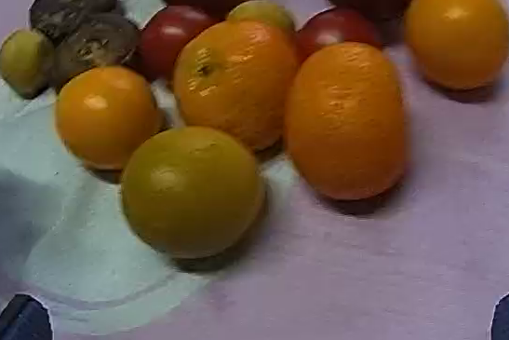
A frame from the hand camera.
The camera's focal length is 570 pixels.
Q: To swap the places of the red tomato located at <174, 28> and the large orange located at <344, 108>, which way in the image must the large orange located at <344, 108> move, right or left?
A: left
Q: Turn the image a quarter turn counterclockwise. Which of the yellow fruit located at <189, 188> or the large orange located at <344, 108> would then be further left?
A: the large orange
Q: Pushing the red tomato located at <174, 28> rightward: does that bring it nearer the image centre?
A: yes
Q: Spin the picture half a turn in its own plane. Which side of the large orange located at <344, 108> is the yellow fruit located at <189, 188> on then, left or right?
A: right
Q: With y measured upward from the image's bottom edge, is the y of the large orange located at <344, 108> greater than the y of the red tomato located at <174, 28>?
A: no
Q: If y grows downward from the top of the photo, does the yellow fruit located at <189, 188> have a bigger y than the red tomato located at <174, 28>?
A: yes
